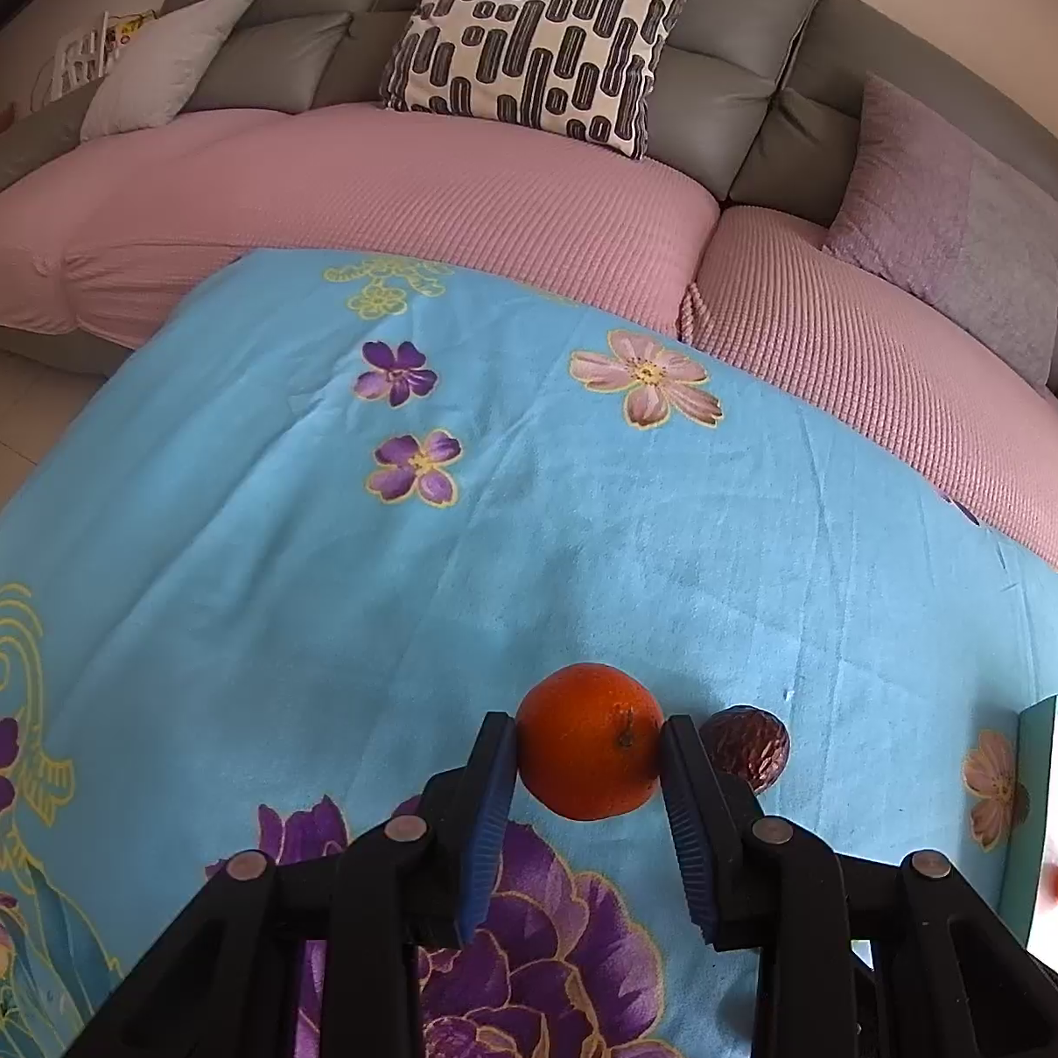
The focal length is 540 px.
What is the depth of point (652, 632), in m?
0.21
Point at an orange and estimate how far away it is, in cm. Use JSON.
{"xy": [589, 722], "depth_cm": 11.4}
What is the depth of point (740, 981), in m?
0.15
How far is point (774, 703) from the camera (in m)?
0.21
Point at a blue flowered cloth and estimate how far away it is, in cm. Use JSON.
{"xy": [370, 493], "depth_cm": 20.6}
